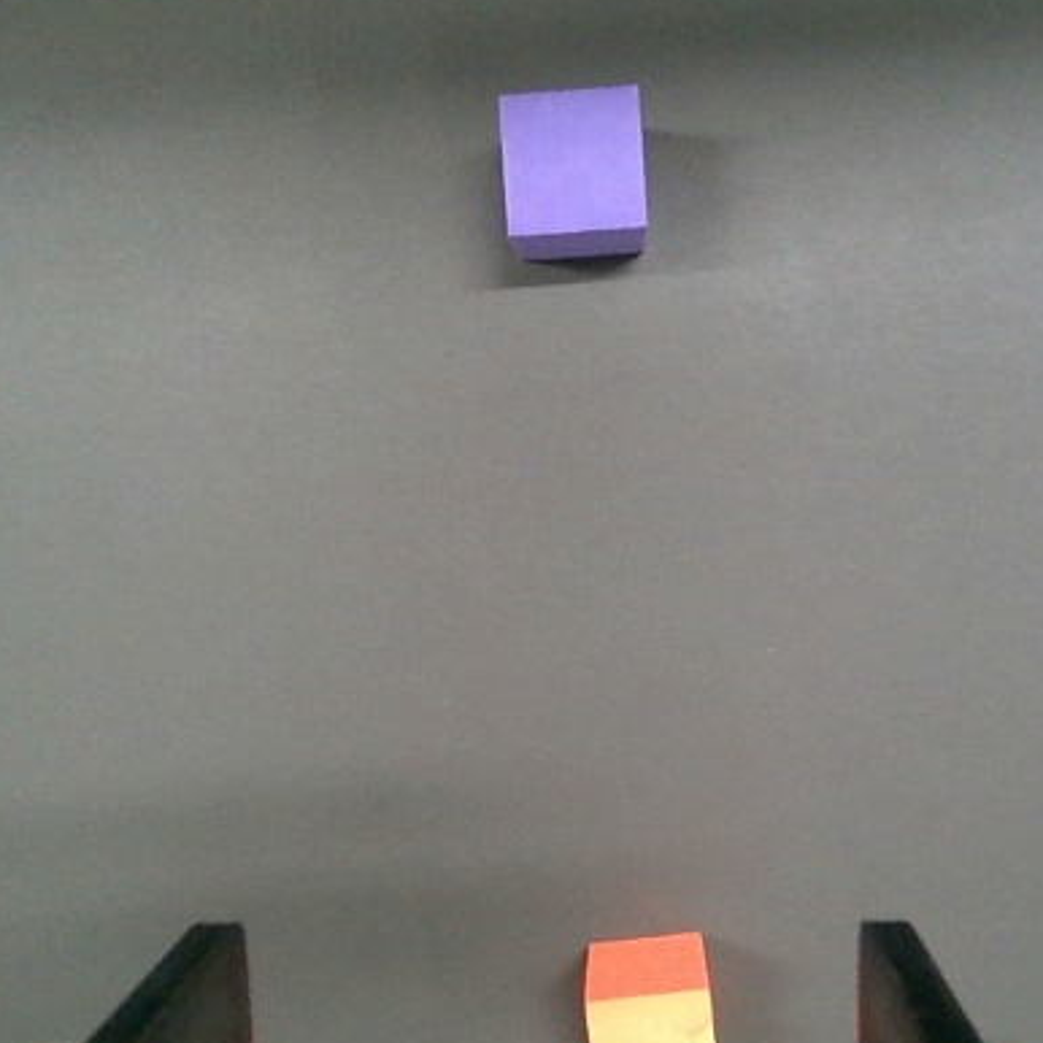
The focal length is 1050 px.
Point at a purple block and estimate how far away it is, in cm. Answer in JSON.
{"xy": [574, 141], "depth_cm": 45.6}
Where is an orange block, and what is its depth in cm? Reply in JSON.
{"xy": [644, 990], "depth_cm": 50.9}
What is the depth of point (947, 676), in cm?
53.8
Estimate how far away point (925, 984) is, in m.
0.129
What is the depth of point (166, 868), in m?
0.560
